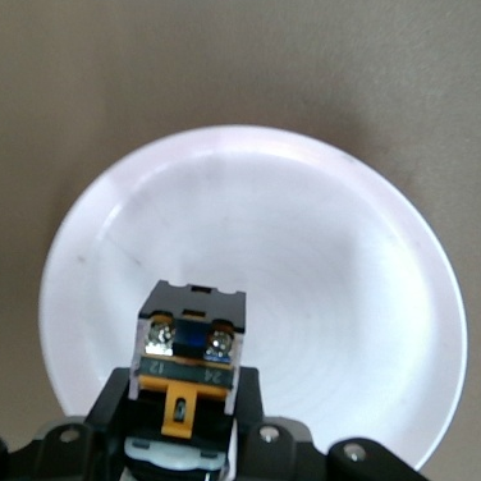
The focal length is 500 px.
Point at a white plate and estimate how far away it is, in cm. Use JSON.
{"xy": [271, 215], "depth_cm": 21.6}
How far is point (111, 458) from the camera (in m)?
0.127
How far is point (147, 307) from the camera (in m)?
0.141
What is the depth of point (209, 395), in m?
0.130
